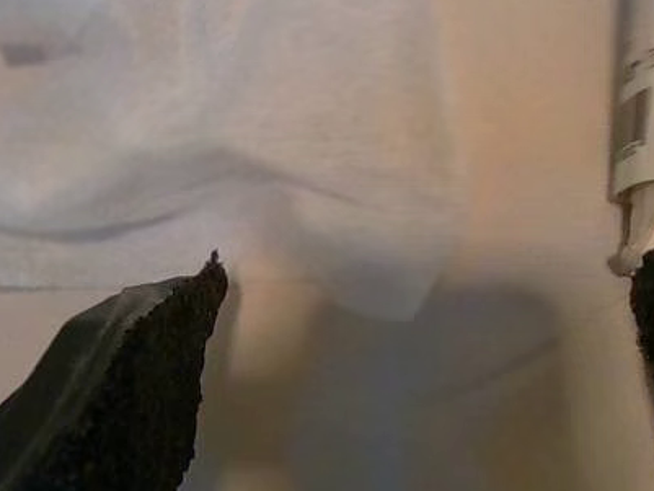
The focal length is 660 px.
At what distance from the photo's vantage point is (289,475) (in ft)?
0.344

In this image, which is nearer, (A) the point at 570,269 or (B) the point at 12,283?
(A) the point at 570,269

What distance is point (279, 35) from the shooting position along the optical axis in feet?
0.369

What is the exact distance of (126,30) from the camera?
11.7cm

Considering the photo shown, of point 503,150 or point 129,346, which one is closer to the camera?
point 129,346

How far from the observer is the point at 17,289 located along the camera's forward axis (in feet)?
0.405

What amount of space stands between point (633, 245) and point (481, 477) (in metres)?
0.042

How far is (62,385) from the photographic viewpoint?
67mm

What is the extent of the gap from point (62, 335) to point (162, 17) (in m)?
0.065

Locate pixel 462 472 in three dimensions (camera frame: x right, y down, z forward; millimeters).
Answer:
(21, 35, 100)

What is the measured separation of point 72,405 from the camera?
0.213 ft

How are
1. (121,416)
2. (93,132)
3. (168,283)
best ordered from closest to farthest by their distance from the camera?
1. (121,416)
2. (168,283)
3. (93,132)

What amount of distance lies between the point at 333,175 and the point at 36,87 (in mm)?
64

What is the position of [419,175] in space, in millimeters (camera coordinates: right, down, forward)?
(15, -11, 105)

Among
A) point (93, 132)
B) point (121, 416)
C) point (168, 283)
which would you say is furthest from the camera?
point (93, 132)

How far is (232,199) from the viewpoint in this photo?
0.372 feet

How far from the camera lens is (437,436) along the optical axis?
10.2 cm

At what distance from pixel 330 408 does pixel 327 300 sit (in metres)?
0.017

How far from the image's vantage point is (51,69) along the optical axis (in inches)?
4.99

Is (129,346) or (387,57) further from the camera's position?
(387,57)

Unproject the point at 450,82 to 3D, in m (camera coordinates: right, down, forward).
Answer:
(0.021, -0.028, 0.111)

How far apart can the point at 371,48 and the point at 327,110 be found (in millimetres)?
14
